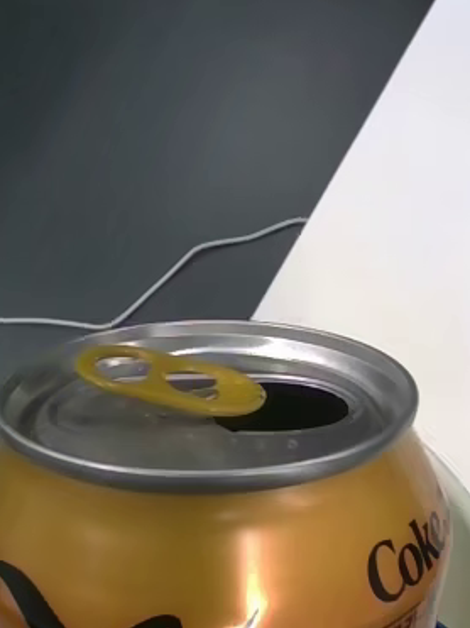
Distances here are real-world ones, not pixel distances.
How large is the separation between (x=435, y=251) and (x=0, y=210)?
1.161 meters

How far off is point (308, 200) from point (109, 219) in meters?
0.419

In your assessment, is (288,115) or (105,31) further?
(105,31)

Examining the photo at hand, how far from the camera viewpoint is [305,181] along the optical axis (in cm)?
144.4

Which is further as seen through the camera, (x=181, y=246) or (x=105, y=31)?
(x=105, y=31)

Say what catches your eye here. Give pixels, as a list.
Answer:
- can (212, 600)

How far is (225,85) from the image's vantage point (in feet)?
5.080

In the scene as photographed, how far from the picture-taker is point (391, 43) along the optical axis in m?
1.575

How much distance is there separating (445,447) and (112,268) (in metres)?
1.029

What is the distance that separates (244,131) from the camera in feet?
4.915

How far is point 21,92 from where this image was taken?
61.87 inches

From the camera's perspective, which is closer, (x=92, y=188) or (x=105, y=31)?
(x=92, y=188)

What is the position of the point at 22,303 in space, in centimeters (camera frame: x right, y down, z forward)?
(-43.2, -1.9, 135.5)

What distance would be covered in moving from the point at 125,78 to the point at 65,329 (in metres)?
0.616

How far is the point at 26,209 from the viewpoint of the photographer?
144.6 cm

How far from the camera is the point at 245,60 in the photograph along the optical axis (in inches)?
61.95

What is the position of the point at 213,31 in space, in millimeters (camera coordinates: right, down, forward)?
(-50, -640, 1610)

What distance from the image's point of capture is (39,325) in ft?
4.356
